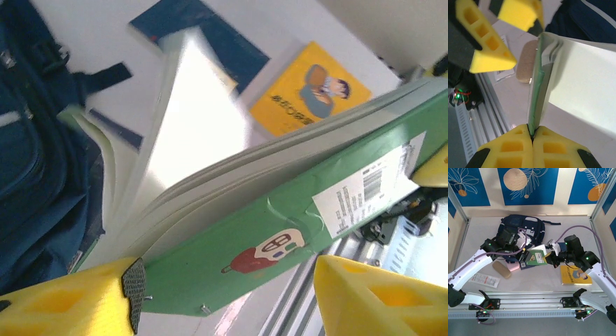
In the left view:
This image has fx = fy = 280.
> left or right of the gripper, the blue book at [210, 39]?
Left, no doubt.
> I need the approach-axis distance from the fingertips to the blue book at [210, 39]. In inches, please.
15.7 in from the fingertips.
